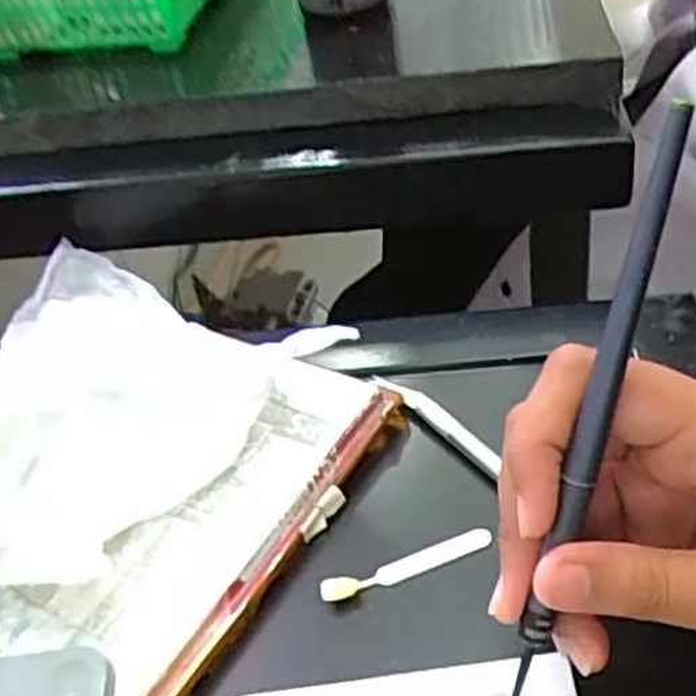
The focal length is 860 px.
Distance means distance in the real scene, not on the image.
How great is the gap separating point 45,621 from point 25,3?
0.288 m

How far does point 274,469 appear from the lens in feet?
0.959

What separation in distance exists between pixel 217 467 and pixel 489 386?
10.6cm

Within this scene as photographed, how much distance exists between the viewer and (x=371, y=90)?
0.376 metres

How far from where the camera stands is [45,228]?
15.46 inches

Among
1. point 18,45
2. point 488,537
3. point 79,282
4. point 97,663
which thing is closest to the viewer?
point 97,663

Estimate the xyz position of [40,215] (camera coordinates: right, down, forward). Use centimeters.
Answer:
(-12.8, -5.4, 39.1)

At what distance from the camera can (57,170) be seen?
0.401m

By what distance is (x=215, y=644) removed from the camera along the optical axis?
254 mm

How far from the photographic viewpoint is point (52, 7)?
42.0 centimetres

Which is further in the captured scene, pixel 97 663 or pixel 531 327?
pixel 531 327

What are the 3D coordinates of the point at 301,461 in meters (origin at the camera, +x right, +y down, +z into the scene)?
(-0.015, 0.039, 0.292)

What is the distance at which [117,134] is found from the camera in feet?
1.293

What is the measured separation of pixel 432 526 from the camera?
0.281 m

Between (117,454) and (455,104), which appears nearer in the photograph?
(117,454)

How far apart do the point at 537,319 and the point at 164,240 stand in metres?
0.164

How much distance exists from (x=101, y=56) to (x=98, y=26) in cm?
1.4

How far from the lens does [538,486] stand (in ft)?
0.632

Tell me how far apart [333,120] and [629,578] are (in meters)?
0.256

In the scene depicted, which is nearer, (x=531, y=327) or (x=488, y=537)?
(x=488, y=537)

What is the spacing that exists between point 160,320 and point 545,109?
0.600 feet

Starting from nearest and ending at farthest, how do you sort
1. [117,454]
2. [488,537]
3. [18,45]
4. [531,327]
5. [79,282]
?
[488,537]
[117,454]
[531,327]
[79,282]
[18,45]

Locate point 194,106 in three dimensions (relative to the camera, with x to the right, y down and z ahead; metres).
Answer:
(-0.063, -0.100, 0.386)
